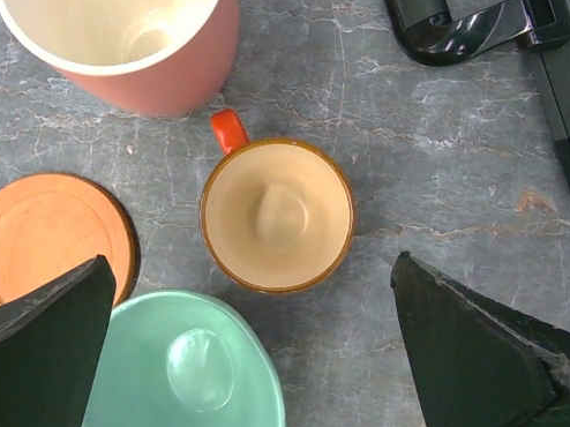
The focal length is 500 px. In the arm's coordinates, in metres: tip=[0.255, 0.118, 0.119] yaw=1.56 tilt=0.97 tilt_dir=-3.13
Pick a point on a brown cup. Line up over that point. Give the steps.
Brown cup: at (278, 204)
Spot straight below the gripper: (260, 262)
Gap right in the picture ~ 0.008 m
Gap up in the picture ~ 0.028 m
Picture right, in the arm's axes = (cos(yaw), sin(yaw)) = (cos(1.56), sin(1.56)) = (0.011, 1.000)
Picture up, in the arm's axes = (-sin(yaw), cos(yaw)) = (-1.000, 0.011)
Move = gap right * picture right + gap up * picture up = 0.008 * (0.011, 1.000) + 0.028 * (-1.000, 0.011) = (-0.028, 0.008) m
Target = tip + move = (0.255, 0.118) + (-0.028, 0.008) = (0.227, 0.126) m
Length of the move = sqrt((-0.028)**2 + 0.008**2) = 0.029 m
Lined up before the move (within 0.02 m)? 0.029 >= 0.02, so no
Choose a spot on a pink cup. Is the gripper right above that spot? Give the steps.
Pink cup: at (118, 5)
Spot straight below the gripper: (260, 262)
Gap right in the picture ~ -0.069 m
Gap up in the picture ~ 0.124 m
Picture right, in the arm's axes = (cos(yaw), sin(yaw)) = (cos(1.56), sin(1.56)) = (0.011, 1.000)
Picture up, in the arm's axes = (-sin(yaw), cos(yaw)) = (-1.000, 0.011)
Move = gap right * picture right + gap up * picture up = -0.069 * (0.011, 1.000) + 0.124 * (-1.000, 0.011) = (-0.125, -0.068) m
Target = tip + move = (0.255, 0.118) + (-0.125, -0.068) = (0.130, 0.050) m
Length of the move = sqrt((-0.125)**2 + (-0.068)**2) = 0.142 m
Lined up (within 0.02 m)? 0.142 >= 0.02, so no
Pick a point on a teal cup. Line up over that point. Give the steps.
Teal cup: at (182, 422)
Spot straight below the gripper: (260, 262)
Gap right in the picture ~ -0.040 m
Gap up in the picture ~ -0.080 m
Picture right, in the arm's axes = (cos(yaw), sin(yaw)) = (cos(1.56), sin(1.56)) = (0.011, 1.000)
Picture up, in the arm's axes = (-sin(yaw), cos(yaw)) = (-1.000, 0.011)
Move = gap right * picture right + gap up * picture up = -0.040 * (0.011, 1.000) + (-0.080) * (-1.000, 0.011) = (0.080, -0.041) m
Target = tip + move = (0.255, 0.118) + (0.080, -0.041) = (0.335, 0.077) m
Length of the move = sqrt(0.080**2 + (-0.041)**2) = 0.090 m
Lined up before the move (within 0.02 m)? 0.090 >= 0.02, so no
